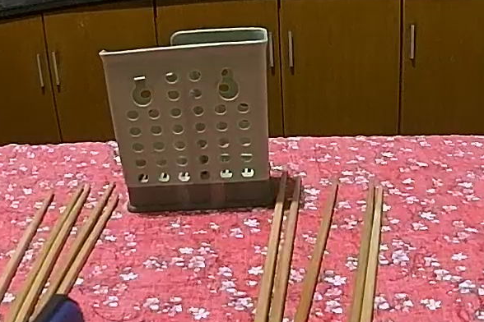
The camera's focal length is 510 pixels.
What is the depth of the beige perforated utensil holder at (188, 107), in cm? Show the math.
Physical span ≈ 12.7 cm
Edges: (114, 124), (268, 116)
Apparent span = sqrt((268 - 114)^2 + (124 - 116)^2) = 154 px
Distance from the camera = focal length * physical span / apparent span = 510 * 12.7 / 154 = 42.1 cm
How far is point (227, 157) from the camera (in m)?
0.419
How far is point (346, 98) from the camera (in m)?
1.592
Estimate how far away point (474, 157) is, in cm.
51.8
